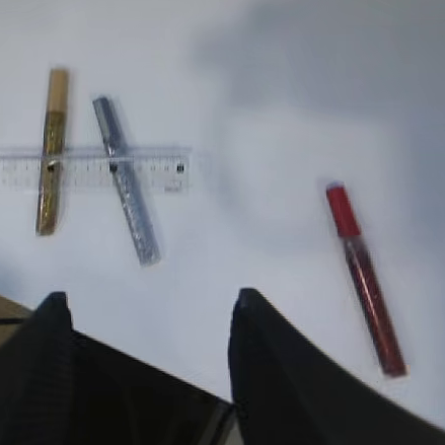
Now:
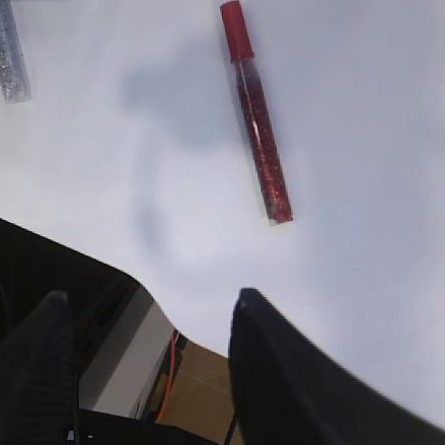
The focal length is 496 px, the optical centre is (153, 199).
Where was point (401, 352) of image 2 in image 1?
out of view
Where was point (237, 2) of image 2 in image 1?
[342, 187]
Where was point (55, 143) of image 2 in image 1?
[181, 300]
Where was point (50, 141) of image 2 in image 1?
[177, 298]
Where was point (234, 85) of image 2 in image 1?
[343, 254]
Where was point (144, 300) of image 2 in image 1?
hidden
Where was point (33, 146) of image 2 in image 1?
[163, 302]
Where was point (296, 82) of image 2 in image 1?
[402, 252]
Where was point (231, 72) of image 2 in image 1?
[339, 242]
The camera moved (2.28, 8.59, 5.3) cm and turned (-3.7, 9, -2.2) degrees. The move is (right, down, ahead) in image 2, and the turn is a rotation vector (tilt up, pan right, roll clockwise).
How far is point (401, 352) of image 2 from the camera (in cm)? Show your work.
Match in image 1: out of view, so can't triangulate
Estimated depth ~ 30.1 cm
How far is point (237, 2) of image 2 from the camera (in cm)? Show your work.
Match in image 1: (342, 187)
Lens distortion: small
With the camera's turn undone = (342, 187) rotated by (3.7, -9, 2.2) degrees = (258, 162)
Parallax in y = 162 - 2 = 160 px
Pixels from centre = 162 - 199 = -37 px
Depth = (focal length * move down - pixels from centre * move ahead) / parallax = (496 * 8.59 - (-37) * 5.3) / 160 = (4260.64 - (-196.1)) / 160 = 4456.74 / 160 = 27.9 cm
